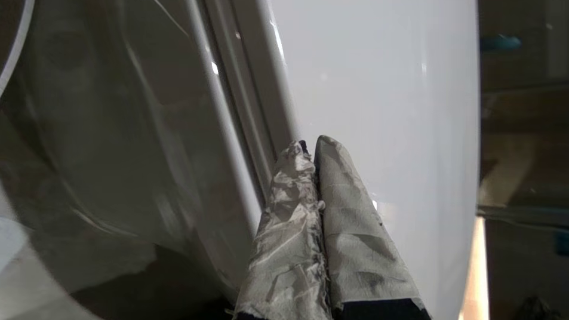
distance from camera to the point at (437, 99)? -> 38.1 centimetres
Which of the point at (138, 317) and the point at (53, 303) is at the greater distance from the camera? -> the point at (138, 317)
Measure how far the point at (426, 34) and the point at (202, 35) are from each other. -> 23.4 centimetres
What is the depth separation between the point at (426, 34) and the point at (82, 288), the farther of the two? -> 20.7 centimetres
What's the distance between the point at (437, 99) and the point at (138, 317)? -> 56.5 centimetres
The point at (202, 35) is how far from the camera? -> 20.8 centimetres
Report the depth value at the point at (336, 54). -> 24.4 centimetres
